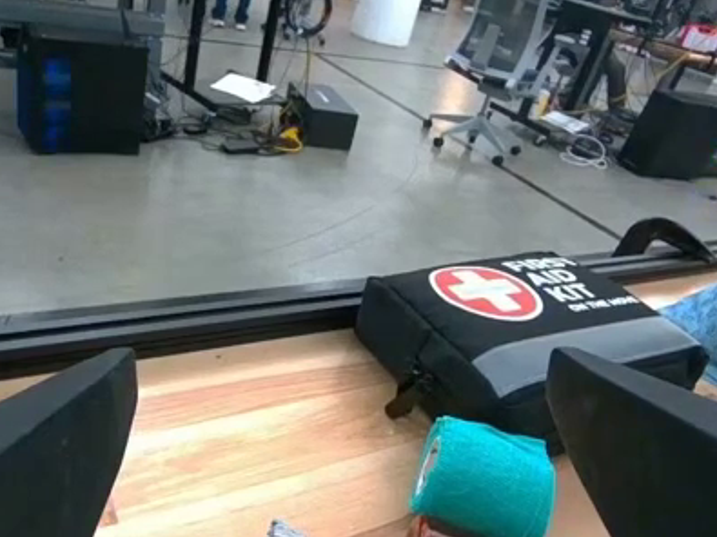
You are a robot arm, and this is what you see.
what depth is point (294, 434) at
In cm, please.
Approx. 30.6cm

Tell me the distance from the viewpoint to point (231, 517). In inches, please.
Approx. 10.0in

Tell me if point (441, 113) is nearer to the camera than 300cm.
No

